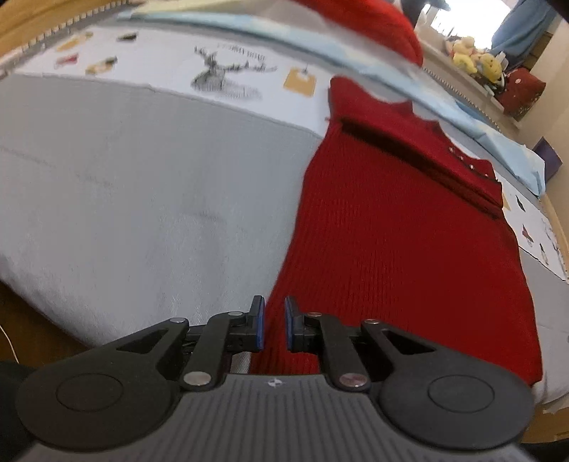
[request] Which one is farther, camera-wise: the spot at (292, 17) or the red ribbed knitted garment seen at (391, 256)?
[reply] spot at (292, 17)
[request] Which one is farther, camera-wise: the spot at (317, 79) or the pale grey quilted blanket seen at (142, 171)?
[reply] spot at (317, 79)
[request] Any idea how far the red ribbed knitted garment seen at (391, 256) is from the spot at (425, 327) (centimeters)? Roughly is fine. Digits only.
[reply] 9
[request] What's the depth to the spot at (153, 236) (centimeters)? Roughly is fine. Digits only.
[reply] 23
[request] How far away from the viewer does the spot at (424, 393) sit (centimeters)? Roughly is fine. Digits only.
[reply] 5
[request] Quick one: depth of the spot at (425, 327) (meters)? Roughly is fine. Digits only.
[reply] 0.25
